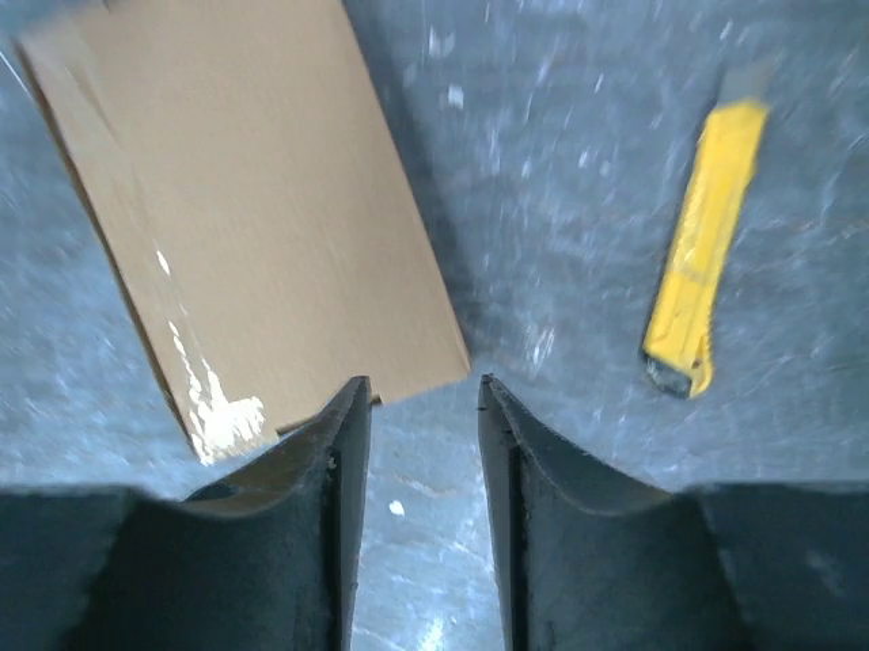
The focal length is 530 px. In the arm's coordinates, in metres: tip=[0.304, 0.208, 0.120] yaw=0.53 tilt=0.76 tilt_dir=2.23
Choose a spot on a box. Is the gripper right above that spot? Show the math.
Box: pixel (222, 132)
Spot straight below the gripper: (446, 346)
Error right in the image ≈ -0.092 m
Error up in the image ≈ 0.090 m
Image right, in the arm's axes = (cos(yaw), sin(yaw)) = (cos(0.53), sin(0.53)) = (0.863, 0.506)
Image up, in the arm's axes = (-sin(yaw), cos(yaw)) = (-0.506, 0.863)
Move = error right · image right + error up · image up = -0.092 · (0.863, 0.506) + 0.090 · (-0.506, 0.863) = (-0.125, 0.031) m
Goal = tip + move = (0.304, 0.208) + (-0.125, 0.031) = (0.179, 0.239) m
Distance to move = √((-0.125)² + 0.031²) = 0.129 m
Lined up (within 0.02 m)? 0.129 ≥ 0.02, so no
